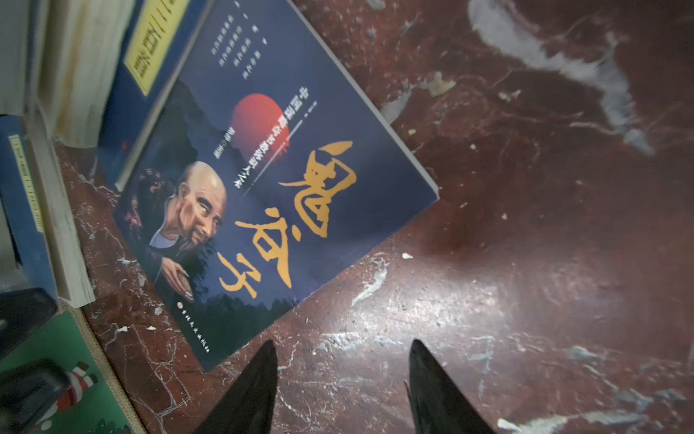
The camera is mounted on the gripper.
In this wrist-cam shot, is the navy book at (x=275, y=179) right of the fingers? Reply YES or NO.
NO.
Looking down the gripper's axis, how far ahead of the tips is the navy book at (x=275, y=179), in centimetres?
Roughly 6.3 cm.
